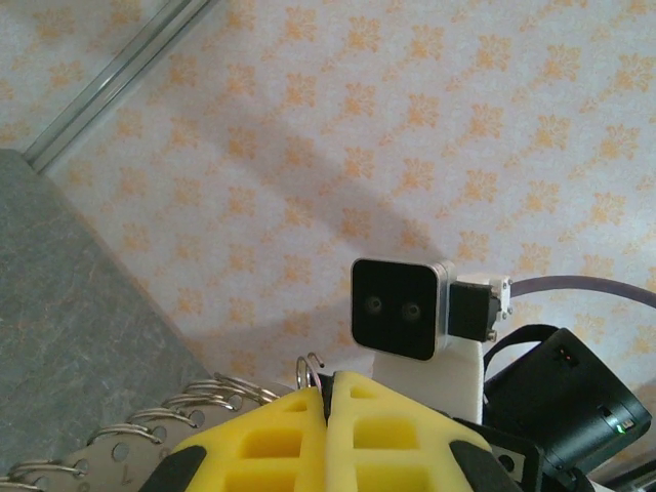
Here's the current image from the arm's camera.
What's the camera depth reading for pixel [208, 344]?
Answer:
Its depth is about 70.9 centimetres.
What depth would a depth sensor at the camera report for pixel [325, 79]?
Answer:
Approximately 60.7 centimetres.
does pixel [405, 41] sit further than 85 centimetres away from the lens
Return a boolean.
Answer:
False
